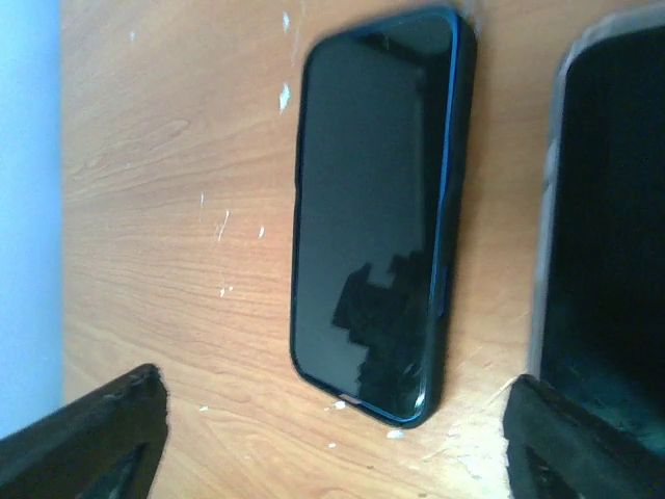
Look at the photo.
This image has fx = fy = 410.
In the real scene, the dark-blue phone at x=374, y=208 and the grey-rimmed case at x=548, y=229 are separated by 6.2 cm, point to point.
The camera is separated from the spot at x=381, y=292 by 15.6 cm.
Between the grey-rimmed case at x=548, y=229 and the dark-blue phone at x=374, y=208, the more distant from the lens is the dark-blue phone.
Between the spot at x=460, y=21 and the spot at x=524, y=376, the more distant from the lens is the spot at x=460, y=21.
